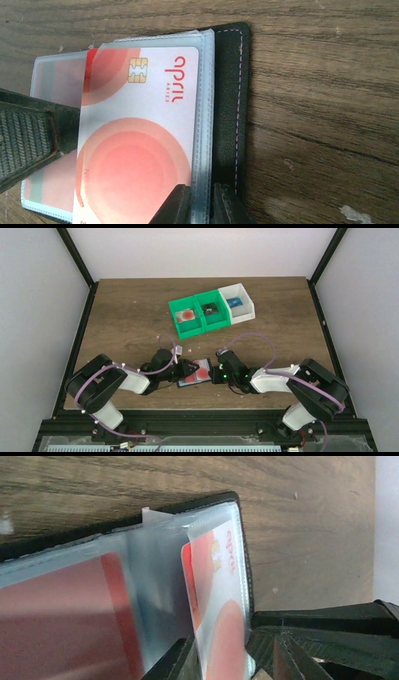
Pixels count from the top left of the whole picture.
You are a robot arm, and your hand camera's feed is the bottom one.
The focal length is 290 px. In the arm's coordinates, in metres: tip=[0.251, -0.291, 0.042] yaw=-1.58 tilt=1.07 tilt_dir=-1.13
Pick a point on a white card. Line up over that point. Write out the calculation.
White card: pixel (220, 643)
Going straight down, the gripper lands at: (203, 647)
Offset right in the picture ≈ 0.017 m
Offset up in the picture ≈ -0.005 m
Picture right, in the arm's axes = (cos(yaw), sin(yaw)) = (cos(-1.58), sin(-1.58)) = (-0.009, -1.000)
Picture up, in the arm's axes = (-sin(yaw), cos(yaw)) = (1.000, -0.009)
Move = offset right · picture right + offset up · picture up = 0.017 · (-0.009, -1.000) + (-0.005) · (1.000, -0.009) = (-0.005, -0.017) m
New position = tip + move = (0.251, -0.291) + (-0.005, -0.017) = (0.246, -0.308) m
Length of the move = √((-0.005)² + (-0.017)²) = 0.018 m
Already lined up (within 0.02 m)? 0.018 < 0.02, so yes
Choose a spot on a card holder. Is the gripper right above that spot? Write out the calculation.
Card holder: pixel (154, 562)
Going straight down, the gripper lands at: (203, 647)
Offset right in the picture ≈ -0.009 m
Offset up in the picture ≈ 0.031 m
Picture right, in the arm's axes = (cos(yaw), sin(yaw)) = (cos(-1.58), sin(-1.58)) = (-0.009, -1.000)
Picture up, in the arm's axes = (-sin(yaw), cos(yaw)) = (1.000, -0.009)
Move = offset right · picture right + offset up · picture up = -0.009 · (-0.009, -1.000) + 0.031 · (1.000, -0.009) = (0.031, 0.009) m
New position = tip + move = (0.251, -0.291) + (0.031, 0.009) = (0.282, -0.282) m
Length of the move = √(0.031² + 0.009²) = 0.032 m
Lined up (within 0.02 m)? 0.032 ≥ 0.02, so no
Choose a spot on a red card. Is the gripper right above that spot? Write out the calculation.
Red card: pixel (62, 621)
Going straight down, the gripper lands at: (203, 647)
Offset right in the picture ≈ -0.040 m
Offset up in the picture ≈ 0.018 m
Picture right, in the arm's axes = (cos(yaw), sin(yaw)) = (cos(-1.58), sin(-1.58)) = (-0.009, -1.000)
Picture up, in the arm's axes = (-sin(yaw), cos(yaw)) = (1.000, -0.009)
Move = offset right · picture right + offset up · picture up = -0.040 · (-0.009, -1.000) + 0.018 · (1.000, -0.009) = (0.018, 0.040) m
New position = tip + move = (0.251, -0.291) + (0.018, 0.040) = (0.269, -0.251) m
Length of the move = √(0.018² + 0.040²) = 0.044 m
Lined up (within 0.02 m)? 0.044 ≥ 0.02, so no
